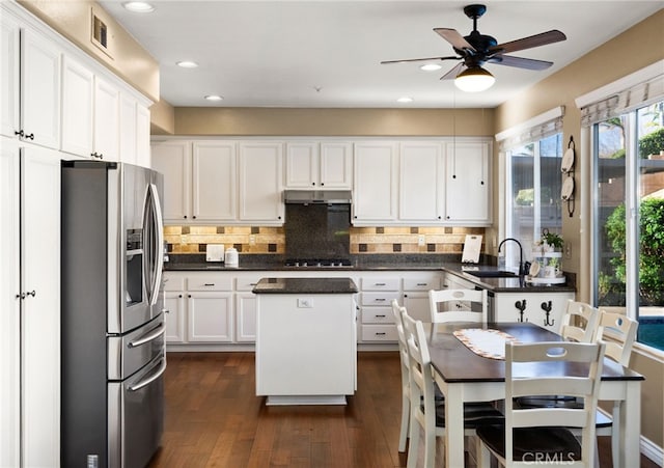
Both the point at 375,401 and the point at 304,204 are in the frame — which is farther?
the point at 304,204

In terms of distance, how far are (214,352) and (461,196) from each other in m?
3.24

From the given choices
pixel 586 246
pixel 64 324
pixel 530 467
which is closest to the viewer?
pixel 530 467

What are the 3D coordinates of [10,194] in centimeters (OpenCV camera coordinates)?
(-134, -16, 241)

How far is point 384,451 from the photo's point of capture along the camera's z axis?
11.5 feet

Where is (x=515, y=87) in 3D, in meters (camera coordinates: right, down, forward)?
(1.72, -1.37, 5.41)

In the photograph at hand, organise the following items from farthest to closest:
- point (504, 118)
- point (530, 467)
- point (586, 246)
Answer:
1. point (504, 118)
2. point (586, 246)
3. point (530, 467)

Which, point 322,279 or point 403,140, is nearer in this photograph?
point 322,279

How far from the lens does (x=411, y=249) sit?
6859 mm

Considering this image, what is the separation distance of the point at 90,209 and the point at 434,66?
9.73 feet

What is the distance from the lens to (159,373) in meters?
3.52

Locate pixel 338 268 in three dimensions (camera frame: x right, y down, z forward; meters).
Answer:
(0.07, 0.37, 6.16)

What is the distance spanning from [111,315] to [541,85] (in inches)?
161

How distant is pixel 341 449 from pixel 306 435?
329mm

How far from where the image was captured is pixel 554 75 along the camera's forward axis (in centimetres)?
483

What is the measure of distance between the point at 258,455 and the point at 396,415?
1.14m

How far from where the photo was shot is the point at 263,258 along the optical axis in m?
6.75

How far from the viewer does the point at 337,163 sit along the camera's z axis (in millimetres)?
6477

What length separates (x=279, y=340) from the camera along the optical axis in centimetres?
429

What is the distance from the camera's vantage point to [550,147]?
5.19 m

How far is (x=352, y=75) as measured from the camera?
496 cm

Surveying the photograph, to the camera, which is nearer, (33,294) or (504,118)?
(33,294)

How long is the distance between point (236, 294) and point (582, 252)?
344cm
